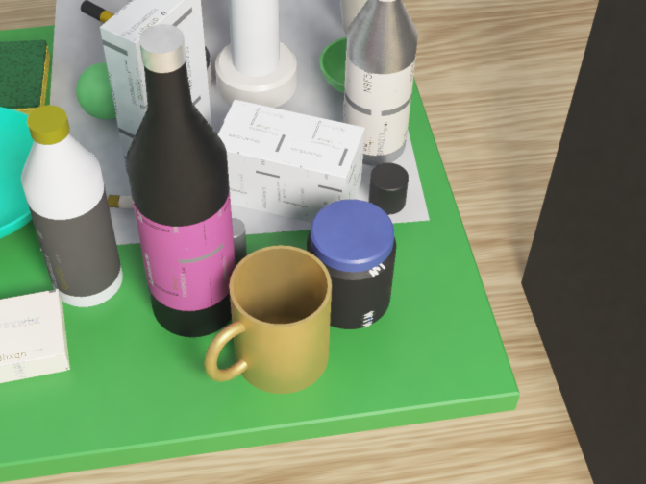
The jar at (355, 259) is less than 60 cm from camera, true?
no
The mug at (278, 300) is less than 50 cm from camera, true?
no
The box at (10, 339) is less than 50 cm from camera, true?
no
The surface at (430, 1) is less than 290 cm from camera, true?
yes
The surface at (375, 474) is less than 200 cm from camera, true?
yes
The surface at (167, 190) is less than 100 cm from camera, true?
yes
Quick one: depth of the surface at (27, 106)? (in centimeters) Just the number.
106.1
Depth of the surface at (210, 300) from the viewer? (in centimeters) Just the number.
88.2
